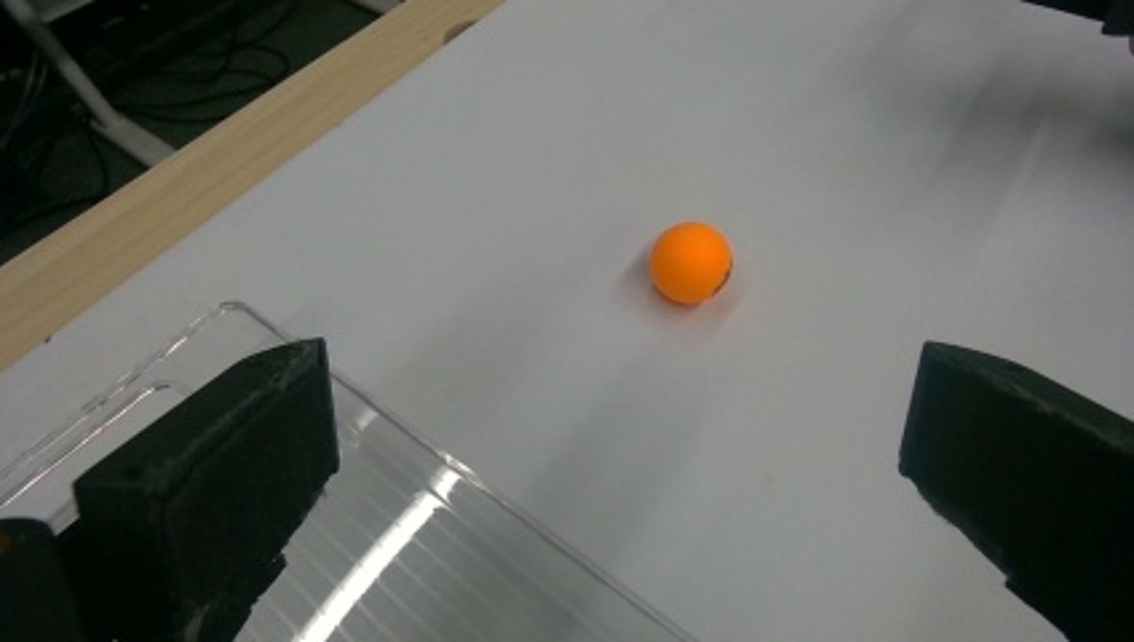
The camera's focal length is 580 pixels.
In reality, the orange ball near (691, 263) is 4.0 cm wide.
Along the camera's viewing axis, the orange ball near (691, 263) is 27.7 cm out.
